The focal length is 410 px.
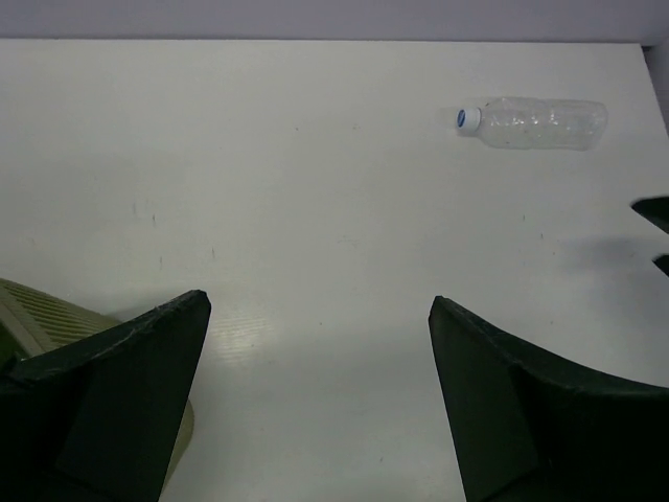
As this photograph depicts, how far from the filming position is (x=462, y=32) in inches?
24.47

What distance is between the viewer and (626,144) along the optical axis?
63.8cm

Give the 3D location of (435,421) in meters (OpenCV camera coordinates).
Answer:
(0.125, 0.208, 0.508)

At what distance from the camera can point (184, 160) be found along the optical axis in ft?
1.752

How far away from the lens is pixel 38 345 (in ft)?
0.648

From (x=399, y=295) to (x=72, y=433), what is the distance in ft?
1.577

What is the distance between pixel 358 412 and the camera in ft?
1.633

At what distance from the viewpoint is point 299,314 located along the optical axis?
20.17 inches

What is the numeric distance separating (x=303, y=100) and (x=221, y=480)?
49.3cm

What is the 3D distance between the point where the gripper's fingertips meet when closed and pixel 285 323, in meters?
0.369

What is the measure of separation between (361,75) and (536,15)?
278mm

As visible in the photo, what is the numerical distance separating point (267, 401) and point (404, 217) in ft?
0.964

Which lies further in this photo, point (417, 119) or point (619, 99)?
point (619, 99)

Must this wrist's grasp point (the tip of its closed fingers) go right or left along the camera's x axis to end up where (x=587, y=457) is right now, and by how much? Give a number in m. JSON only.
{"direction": "right", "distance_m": 0.043}

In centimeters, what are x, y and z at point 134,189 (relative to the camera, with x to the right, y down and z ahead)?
(-25.3, -8.2, 51.7)

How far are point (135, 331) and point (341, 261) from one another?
436 mm

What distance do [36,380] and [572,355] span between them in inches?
24.48

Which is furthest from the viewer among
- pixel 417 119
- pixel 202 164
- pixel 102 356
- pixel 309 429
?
pixel 417 119

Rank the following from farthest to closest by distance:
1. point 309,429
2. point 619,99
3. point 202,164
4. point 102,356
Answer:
1. point 619,99
2. point 202,164
3. point 309,429
4. point 102,356

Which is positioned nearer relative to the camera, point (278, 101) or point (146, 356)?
point (146, 356)

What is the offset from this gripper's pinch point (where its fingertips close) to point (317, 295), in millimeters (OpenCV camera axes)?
(-16, 35, 371)

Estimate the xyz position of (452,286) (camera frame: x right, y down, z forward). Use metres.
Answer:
(0.157, 0.041, 0.549)

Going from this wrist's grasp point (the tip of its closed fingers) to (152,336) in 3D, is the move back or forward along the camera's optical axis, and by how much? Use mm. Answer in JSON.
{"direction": "back", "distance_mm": 44}

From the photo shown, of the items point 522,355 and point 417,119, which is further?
point 417,119

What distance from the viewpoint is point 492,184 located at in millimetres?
589

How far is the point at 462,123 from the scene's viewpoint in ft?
1.894

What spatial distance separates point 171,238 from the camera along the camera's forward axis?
51.0 cm
